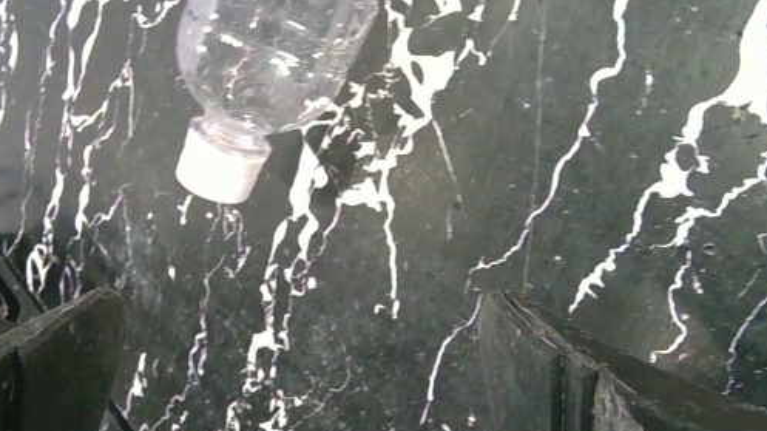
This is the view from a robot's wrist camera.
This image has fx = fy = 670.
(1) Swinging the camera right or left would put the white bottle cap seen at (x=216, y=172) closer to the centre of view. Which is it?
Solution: left
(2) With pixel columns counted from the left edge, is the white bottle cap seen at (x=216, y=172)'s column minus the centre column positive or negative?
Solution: negative
